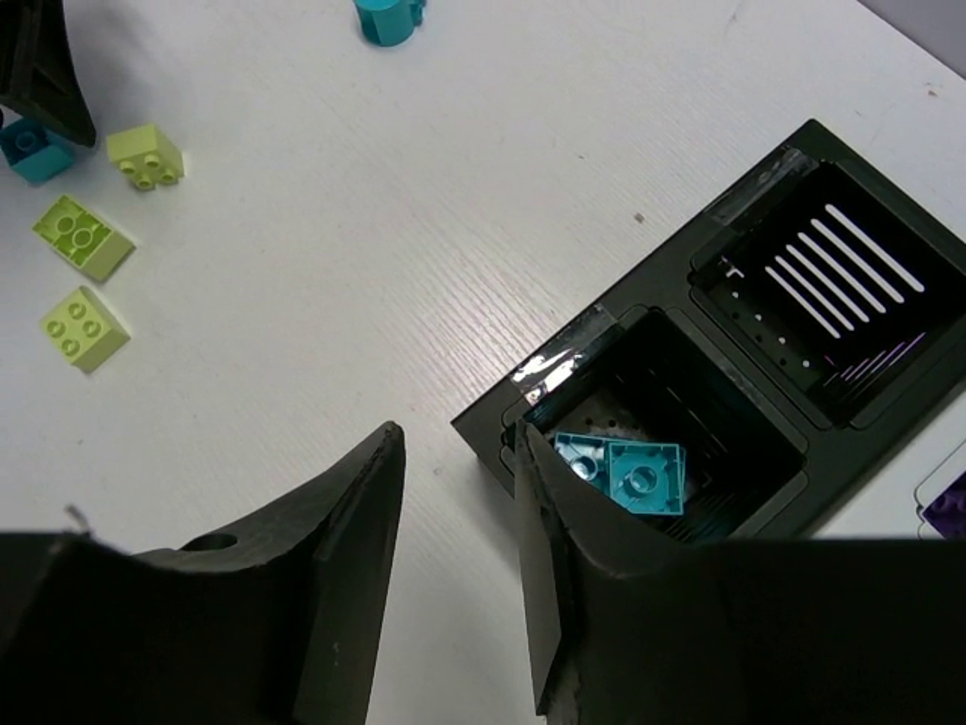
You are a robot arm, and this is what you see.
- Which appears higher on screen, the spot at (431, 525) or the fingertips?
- The fingertips
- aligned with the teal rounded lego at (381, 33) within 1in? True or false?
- False
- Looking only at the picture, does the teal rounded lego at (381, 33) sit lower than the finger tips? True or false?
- False
